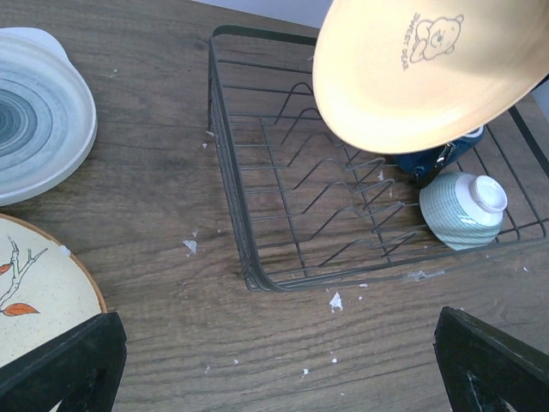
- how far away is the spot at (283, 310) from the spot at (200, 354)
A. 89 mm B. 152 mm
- A. 89 mm
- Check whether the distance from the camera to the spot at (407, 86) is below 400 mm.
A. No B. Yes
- B. Yes
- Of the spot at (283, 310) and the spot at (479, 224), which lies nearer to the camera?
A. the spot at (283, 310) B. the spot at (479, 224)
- A. the spot at (283, 310)
